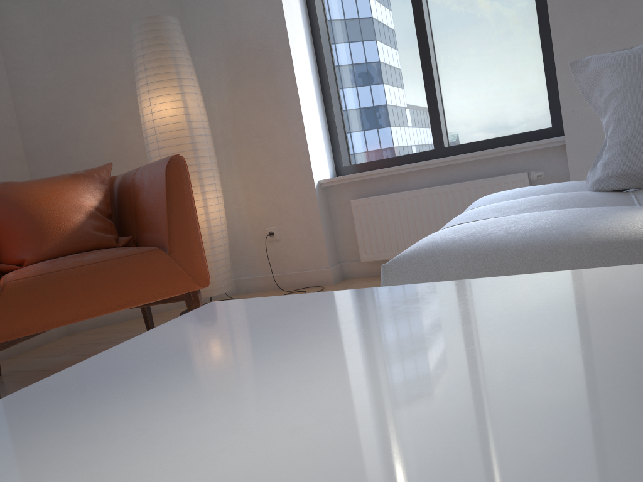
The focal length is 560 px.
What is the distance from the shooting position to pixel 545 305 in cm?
49

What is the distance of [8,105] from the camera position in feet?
9.73

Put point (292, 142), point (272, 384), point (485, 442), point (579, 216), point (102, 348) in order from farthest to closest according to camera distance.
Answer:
point (292, 142) → point (102, 348) → point (579, 216) → point (272, 384) → point (485, 442)

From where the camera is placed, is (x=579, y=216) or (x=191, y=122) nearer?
(x=579, y=216)

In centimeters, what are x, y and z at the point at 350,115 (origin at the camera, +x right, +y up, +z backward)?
(18, 78, -347)

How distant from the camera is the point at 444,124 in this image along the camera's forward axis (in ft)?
10.6

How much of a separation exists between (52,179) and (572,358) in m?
2.38

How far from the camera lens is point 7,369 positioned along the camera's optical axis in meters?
2.55

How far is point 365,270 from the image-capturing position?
10.6 feet

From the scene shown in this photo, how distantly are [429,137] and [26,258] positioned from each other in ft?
7.31

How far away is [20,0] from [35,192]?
4.62ft

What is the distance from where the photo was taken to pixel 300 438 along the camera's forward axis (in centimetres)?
32

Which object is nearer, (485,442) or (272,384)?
(485,442)

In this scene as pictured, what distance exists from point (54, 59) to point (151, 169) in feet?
4.30

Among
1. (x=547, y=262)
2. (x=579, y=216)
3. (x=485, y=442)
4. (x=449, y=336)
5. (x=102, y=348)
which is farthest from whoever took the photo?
(x=102, y=348)

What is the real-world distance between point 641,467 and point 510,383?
4.3 inches

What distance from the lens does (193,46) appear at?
10.8ft

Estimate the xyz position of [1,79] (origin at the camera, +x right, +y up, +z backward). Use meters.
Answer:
(-1.69, 0.86, -2.95)

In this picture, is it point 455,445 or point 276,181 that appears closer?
point 455,445

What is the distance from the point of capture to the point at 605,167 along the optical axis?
1513 millimetres

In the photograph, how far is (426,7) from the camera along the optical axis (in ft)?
10.3

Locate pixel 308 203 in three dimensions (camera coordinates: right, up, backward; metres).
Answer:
(-0.07, 0.21, -3.17)

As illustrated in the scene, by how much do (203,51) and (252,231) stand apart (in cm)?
110
